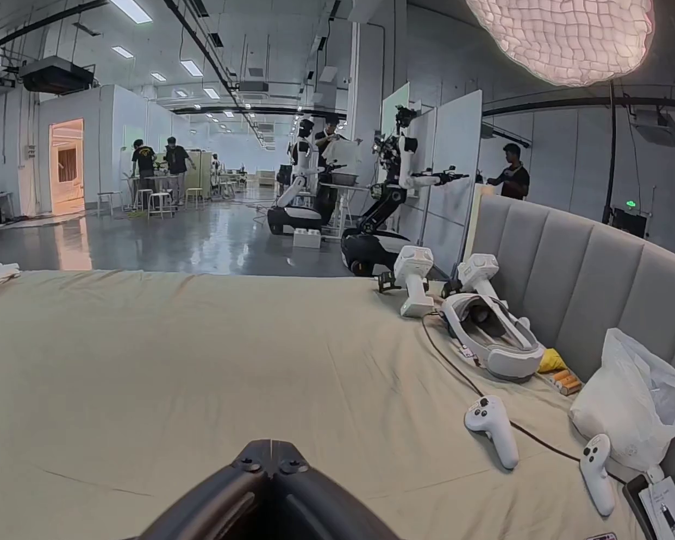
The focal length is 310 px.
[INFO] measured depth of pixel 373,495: 30 centimeters
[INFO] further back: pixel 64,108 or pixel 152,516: pixel 64,108
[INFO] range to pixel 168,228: 397 centimeters
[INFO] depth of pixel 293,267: 279 centimeters
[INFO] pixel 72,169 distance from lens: 504 centimeters
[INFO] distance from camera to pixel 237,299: 77 centimeters
